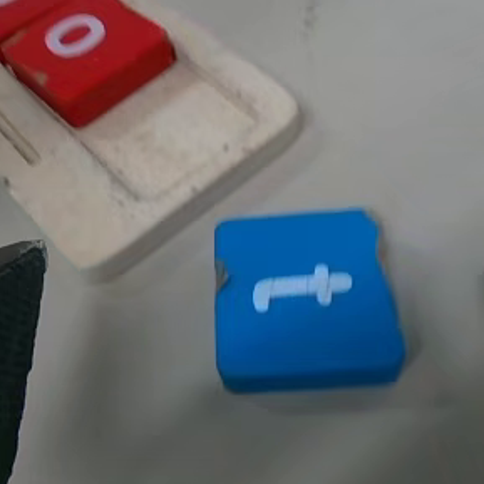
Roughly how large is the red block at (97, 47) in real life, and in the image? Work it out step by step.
Real size ≈ 3.1 cm
Edge pixels: (34, 91), (141, 17)
Apparent size = √((141 − 34)² + (91 − 17)²) = 130 px
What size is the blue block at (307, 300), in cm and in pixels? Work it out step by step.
Real size ≈ 2.9 cm
Edge pixels: (216, 307), (391, 295)
Apparent size = √((391 − 216)² + (307 − 295)²) = 175 px
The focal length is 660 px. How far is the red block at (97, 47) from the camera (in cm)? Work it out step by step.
Distance from the camera = focal length × real size ÷ apparent size = 660 × 3.1 ÷ 130 = 15.7 cm
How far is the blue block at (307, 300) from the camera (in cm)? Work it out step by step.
Distance from the camera = focal length × real size ÷ apparent size = 660 × 2.9 ÷ 175 = 10.9 cm
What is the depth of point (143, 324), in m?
0.119
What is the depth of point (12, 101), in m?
0.156
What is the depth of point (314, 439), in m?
0.102
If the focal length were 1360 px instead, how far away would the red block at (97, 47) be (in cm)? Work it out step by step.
Distance from the camera = focal length × real size ÷ apparent size = 1360 × 3.1 ÷ 130 = 32.4 cm
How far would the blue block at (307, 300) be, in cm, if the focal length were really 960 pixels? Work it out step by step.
Distance from the camera = focal length × real size ÷ apparent size = 960 × 2.9 ÷ 175 = 15.9 cm
